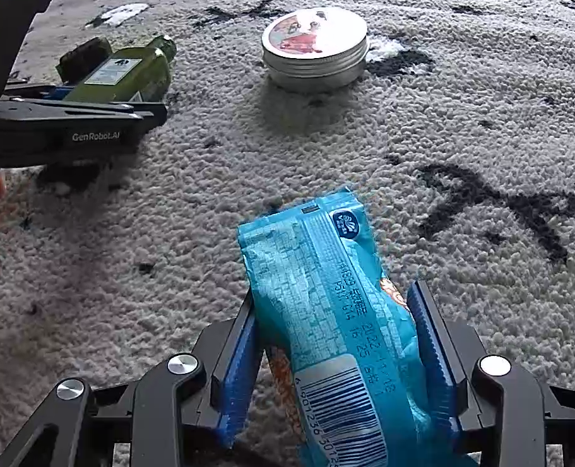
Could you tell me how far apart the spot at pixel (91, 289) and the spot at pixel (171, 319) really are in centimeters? 4.8 cm
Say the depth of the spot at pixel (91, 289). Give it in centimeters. 16.5 cm
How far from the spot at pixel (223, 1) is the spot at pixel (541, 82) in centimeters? 30.1 cm
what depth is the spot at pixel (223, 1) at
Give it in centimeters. 33.6 cm
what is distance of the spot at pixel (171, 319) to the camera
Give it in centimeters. 15.0 cm
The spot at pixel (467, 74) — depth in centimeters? 21.8 cm
